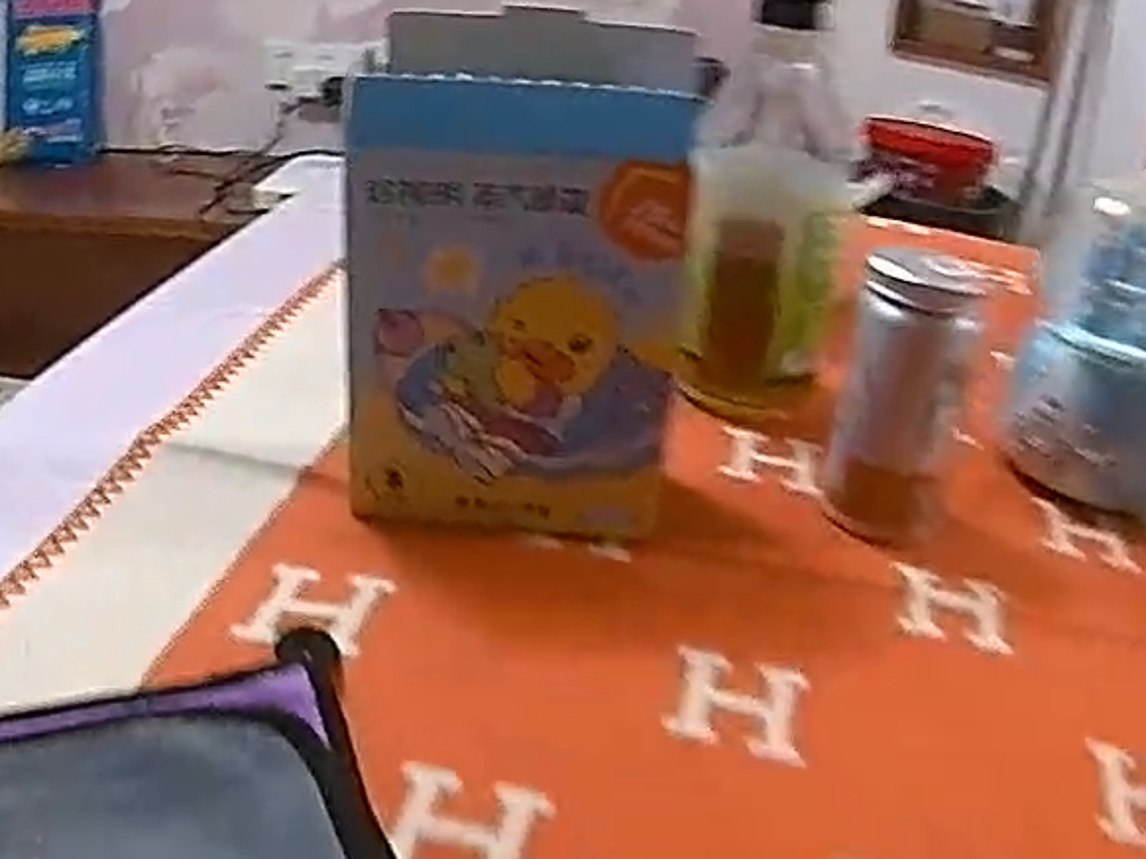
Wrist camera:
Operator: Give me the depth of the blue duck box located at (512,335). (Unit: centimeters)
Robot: approximately 43 cm
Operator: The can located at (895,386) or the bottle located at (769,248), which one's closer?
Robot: the can
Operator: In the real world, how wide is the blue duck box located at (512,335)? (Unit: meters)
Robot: approximately 0.12 m
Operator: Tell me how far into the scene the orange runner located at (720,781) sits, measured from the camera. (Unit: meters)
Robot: approximately 0.36 m
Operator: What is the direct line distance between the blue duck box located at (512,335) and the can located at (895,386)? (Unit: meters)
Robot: approximately 0.15 m
